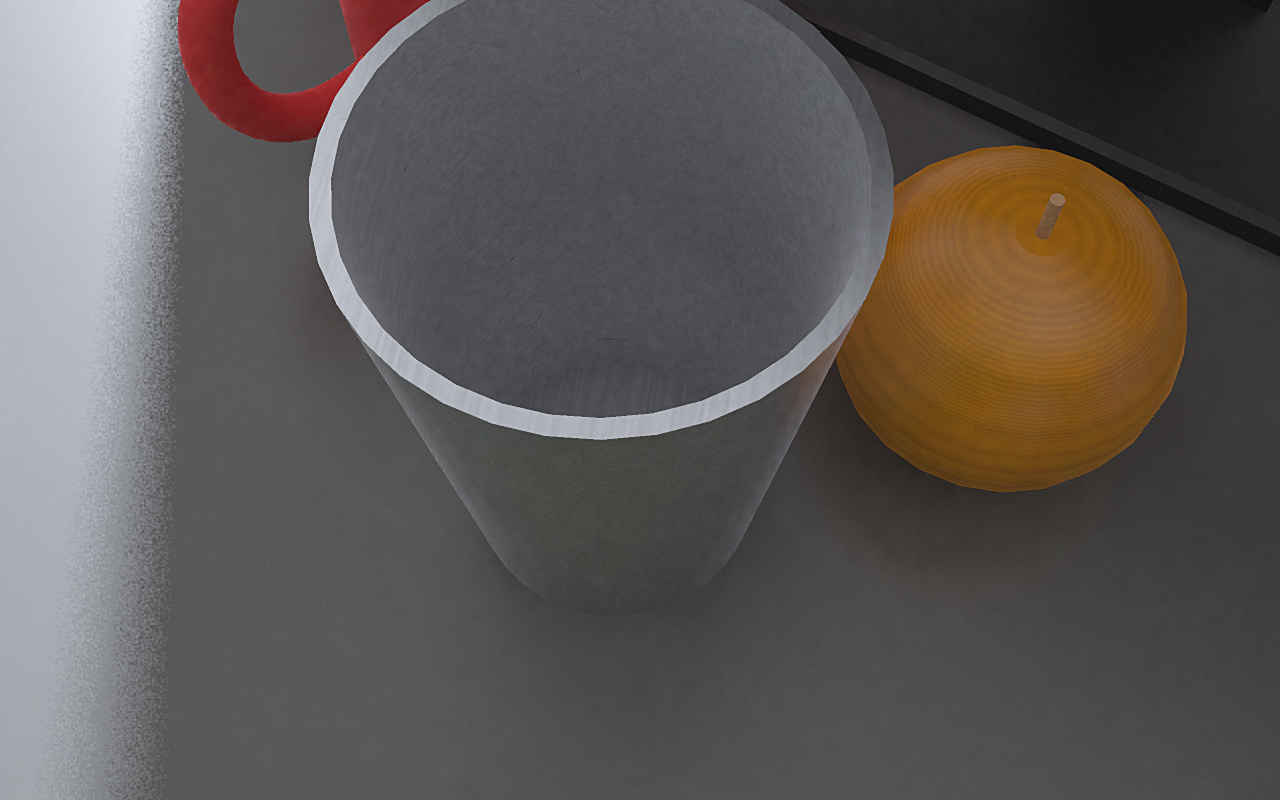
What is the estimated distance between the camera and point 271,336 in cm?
31.2

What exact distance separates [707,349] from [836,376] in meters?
0.035

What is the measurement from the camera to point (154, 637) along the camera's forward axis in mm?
283

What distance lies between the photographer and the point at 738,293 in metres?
0.266

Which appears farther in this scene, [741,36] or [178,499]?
[178,499]

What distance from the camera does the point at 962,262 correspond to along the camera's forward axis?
0.252 meters

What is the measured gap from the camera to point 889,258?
26.1 centimetres

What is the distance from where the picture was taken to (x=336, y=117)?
20.6cm

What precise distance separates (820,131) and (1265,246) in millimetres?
147

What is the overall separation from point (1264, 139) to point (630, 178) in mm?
154

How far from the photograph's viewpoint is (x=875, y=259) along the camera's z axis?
195 millimetres

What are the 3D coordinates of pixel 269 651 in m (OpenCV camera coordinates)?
(-0.071, 0.048, 0.281)

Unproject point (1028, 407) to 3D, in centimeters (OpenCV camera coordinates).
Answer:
(6.6, 0.1, 25.1)

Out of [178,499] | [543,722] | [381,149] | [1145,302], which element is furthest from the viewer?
[178,499]

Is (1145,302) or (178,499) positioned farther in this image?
(178,499)

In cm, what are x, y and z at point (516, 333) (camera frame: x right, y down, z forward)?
(-2.4, -1.3, 28.3)

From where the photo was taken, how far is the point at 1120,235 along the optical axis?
0.834 feet

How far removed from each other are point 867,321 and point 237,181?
0.494 ft

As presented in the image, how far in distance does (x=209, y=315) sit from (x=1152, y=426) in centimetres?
19.9

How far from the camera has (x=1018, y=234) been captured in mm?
252

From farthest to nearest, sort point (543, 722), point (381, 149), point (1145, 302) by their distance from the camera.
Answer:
point (543, 722) → point (1145, 302) → point (381, 149)

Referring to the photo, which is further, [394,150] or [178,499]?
[178,499]
